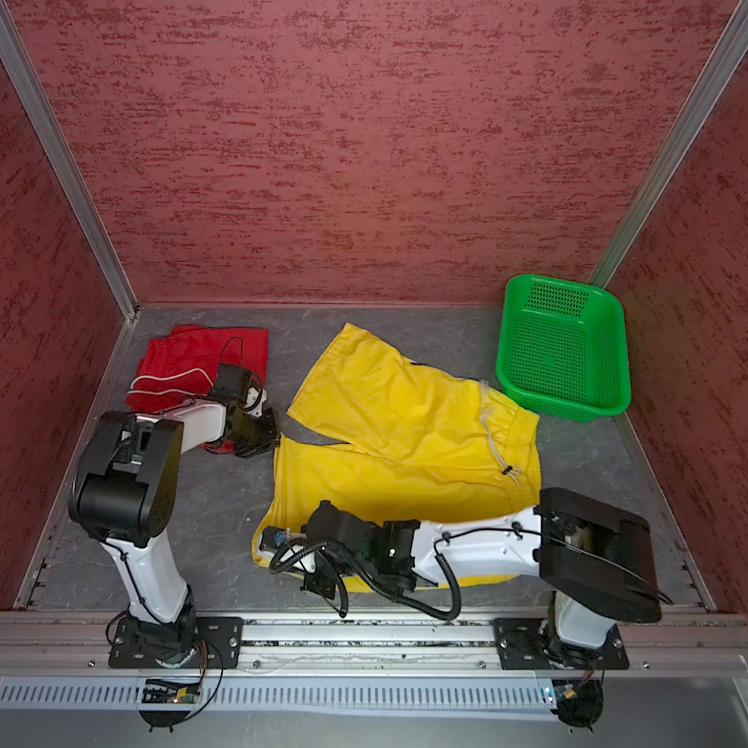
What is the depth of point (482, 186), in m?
1.001
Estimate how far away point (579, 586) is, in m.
0.448
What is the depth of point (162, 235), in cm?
110.2
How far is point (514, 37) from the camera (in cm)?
78.7
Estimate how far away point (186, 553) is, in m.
0.846
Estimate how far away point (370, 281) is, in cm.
120.8
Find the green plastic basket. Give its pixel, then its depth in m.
(563, 353), 1.137 m
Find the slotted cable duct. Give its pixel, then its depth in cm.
(229, 695), 71.3 cm
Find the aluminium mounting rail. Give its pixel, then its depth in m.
(9, 642), 0.775 m
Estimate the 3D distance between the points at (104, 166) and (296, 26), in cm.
48.4
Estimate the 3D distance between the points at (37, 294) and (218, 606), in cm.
65.4
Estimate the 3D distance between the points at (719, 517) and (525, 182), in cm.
72.3
